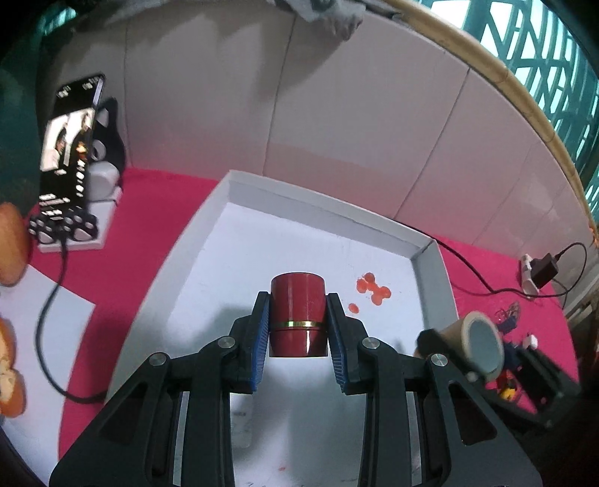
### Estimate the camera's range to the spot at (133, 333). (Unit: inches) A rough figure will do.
4in

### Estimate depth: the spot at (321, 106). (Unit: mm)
209mm

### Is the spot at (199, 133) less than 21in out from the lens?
yep

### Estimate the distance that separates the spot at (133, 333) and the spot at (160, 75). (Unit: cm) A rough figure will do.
26cm

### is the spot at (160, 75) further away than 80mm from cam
yep

